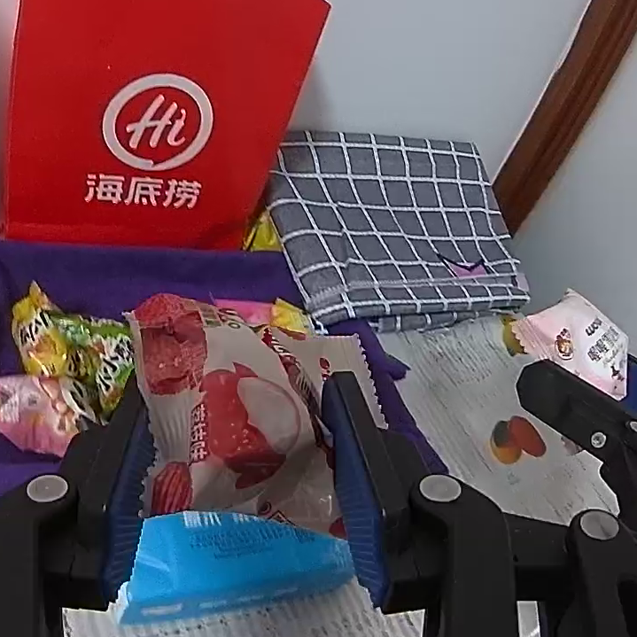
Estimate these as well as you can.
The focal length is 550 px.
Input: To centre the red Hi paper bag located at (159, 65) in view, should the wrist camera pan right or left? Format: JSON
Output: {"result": "left"}
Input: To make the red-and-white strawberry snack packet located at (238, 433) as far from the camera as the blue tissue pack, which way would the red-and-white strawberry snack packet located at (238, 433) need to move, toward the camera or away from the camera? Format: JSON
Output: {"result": "away from the camera"}
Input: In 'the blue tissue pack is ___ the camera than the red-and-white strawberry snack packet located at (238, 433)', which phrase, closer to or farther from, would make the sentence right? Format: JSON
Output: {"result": "farther from"}
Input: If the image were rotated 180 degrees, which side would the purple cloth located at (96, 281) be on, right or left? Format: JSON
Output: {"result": "right"}
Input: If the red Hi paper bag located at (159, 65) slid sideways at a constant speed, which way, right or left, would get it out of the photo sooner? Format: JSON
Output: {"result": "left"}
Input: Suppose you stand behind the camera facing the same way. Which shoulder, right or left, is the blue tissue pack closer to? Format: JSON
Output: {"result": "left"}
